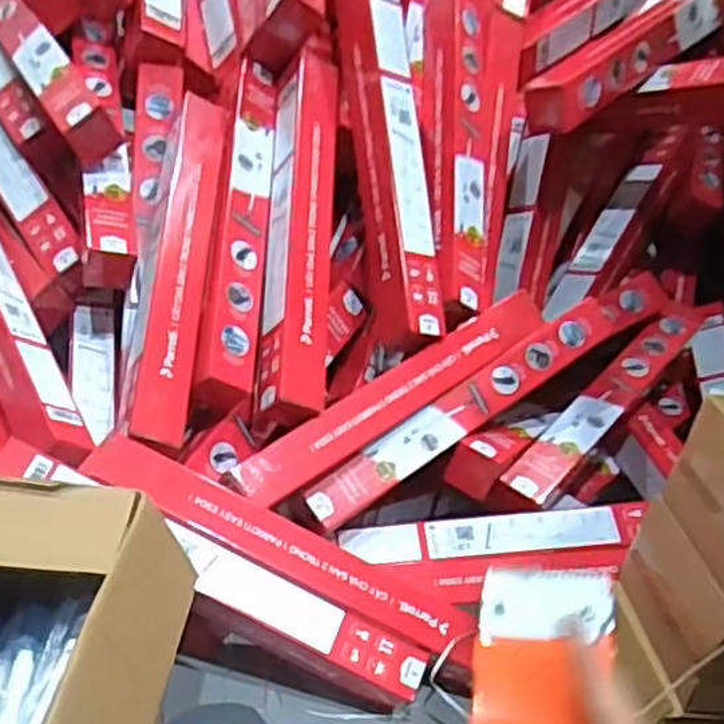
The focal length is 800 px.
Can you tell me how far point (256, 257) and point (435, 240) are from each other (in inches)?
13.06

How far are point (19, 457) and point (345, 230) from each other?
2.822 feet

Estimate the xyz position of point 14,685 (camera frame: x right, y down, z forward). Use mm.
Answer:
(-372, 343, 770)

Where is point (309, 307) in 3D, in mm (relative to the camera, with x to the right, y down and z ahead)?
(-94, -78, 1393)

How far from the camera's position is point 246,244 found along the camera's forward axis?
1.460m

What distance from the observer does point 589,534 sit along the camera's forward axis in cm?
140.9

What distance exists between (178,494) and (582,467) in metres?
0.866

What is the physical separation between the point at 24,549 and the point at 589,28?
1.846 m

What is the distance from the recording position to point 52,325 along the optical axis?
154.8 centimetres

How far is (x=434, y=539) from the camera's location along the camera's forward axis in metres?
1.392

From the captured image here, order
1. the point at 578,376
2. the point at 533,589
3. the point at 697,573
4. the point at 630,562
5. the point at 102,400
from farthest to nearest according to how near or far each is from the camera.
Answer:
1. the point at 578,376
2. the point at 102,400
3. the point at 630,562
4. the point at 697,573
5. the point at 533,589

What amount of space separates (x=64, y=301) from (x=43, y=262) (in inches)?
3.11

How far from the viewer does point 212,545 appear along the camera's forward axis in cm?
113.1

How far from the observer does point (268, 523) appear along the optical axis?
120.3 cm

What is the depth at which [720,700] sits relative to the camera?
3.840 ft

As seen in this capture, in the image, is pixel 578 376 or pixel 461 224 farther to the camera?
pixel 578 376

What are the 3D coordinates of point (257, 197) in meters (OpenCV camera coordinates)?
(-0.198, -0.279, 1.542)

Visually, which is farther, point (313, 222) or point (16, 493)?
point (313, 222)

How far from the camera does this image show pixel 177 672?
117.7cm

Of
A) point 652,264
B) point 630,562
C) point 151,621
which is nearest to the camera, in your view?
point 151,621

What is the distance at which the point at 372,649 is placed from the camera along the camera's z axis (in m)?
1.147

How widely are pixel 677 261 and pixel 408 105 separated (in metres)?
1.039

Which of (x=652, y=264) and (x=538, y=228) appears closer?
(x=538, y=228)
